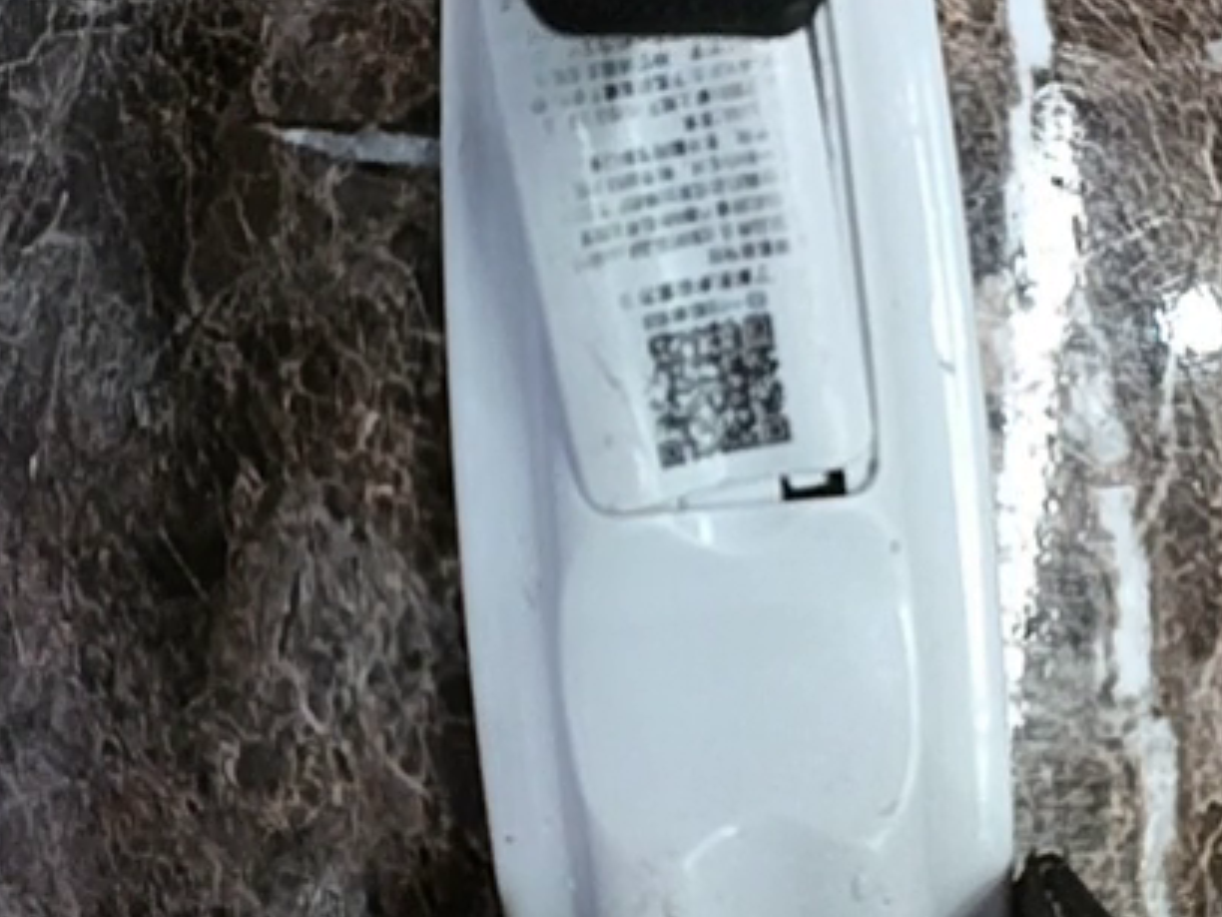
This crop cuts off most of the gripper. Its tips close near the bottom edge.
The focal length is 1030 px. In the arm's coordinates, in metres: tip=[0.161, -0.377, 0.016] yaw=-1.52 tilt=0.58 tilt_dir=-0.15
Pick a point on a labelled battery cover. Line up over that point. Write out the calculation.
Labelled battery cover: at (696, 277)
Where the gripper would land: (768, 915)
Error right in the image ≈ -0.008 m
Error up in the image ≈ 0.058 m
Image right, in the arm's axes = (cos(yaw), sin(yaw)) = (cos(-1.52), sin(-1.52)) = (0.051, -0.999)
Image up, in the arm's axes = (-sin(yaw), cos(yaw)) = (0.999, 0.051)
Move = error right × image right + error up × image up = -0.008 × (0.051, -0.999) + 0.058 × (0.999, 0.051) = (0.058, 0.011) m
Target = tip + move = (0.161, -0.377) + (0.058, 0.011) = (0.219, -0.366) m
Length of the move = √(0.058² + 0.011²) = 0.059 m
Lined up already (within 0.02 m)? 0.059 ≥ 0.02, so no
